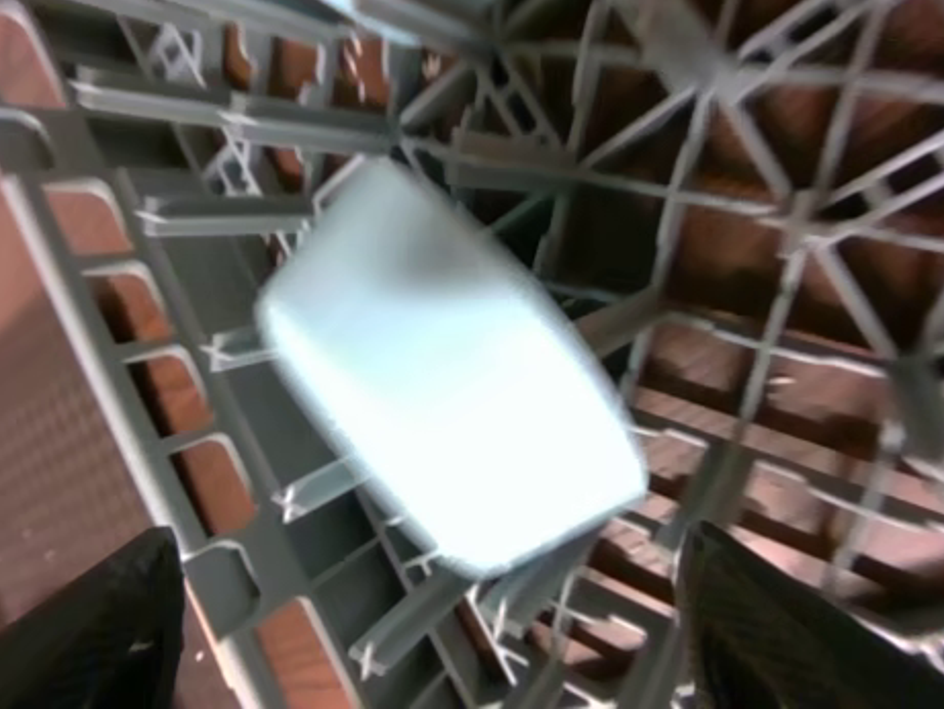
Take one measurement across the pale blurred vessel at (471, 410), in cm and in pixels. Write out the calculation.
True size ~ 9.9 cm
Edge pixels: (319, 217), (571, 537)
Apparent size = sqrt((571 - 319)**2 + (537 - 217)**2) = 407 px
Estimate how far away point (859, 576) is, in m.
0.204
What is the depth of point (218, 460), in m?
0.357
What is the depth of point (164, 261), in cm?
27.7
